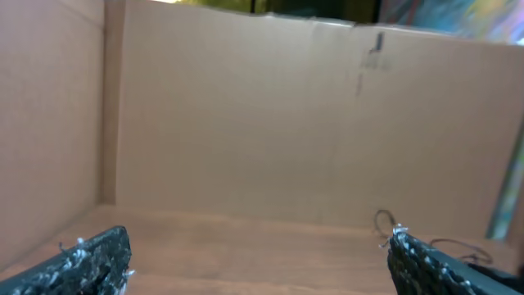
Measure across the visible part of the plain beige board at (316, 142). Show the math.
True size ≈ 74.4 cm
Opposite edges: (309, 222), (328, 24)
Size in pixels = √((328 − 309)² + (222 − 24)²) = 199 px
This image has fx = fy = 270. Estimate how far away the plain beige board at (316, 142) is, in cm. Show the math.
Depth = focal length × true size / size in pixels = 270 × 74.4 / 199 = 100.9 cm
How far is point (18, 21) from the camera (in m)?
0.596
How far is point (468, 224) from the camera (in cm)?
107.2
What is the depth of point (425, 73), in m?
0.963
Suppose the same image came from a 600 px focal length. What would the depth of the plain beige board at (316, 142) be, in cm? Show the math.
Depth = focal length × true size / size in pixels = 600 × 74.4 / 199 = 224.3 cm
